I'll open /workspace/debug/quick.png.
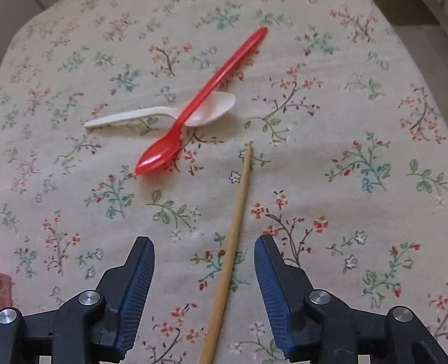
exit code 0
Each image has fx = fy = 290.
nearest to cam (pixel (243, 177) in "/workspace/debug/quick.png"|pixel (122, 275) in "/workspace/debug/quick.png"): pixel (122, 275) in "/workspace/debug/quick.png"
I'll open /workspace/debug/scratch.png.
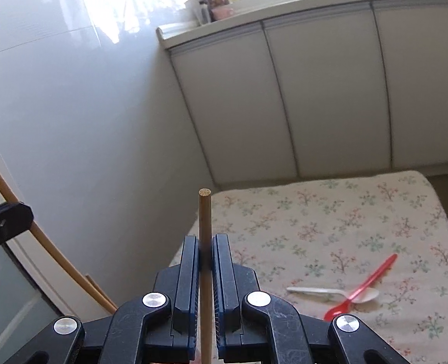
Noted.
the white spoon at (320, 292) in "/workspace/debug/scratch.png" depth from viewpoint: 418 mm
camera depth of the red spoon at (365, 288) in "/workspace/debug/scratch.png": 389 mm
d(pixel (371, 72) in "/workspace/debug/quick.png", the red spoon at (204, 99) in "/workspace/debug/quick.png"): 143 mm
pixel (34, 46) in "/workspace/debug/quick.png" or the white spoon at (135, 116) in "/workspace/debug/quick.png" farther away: pixel (34, 46) in "/workspace/debug/quick.png"
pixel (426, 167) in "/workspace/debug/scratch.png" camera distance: 917 mm
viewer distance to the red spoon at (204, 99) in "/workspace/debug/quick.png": 224 mm
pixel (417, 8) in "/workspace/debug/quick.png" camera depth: 552 mm
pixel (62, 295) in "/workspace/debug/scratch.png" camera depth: 443 mm
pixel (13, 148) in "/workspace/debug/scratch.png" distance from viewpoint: 474 mm
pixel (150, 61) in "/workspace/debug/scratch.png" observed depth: 914 mm
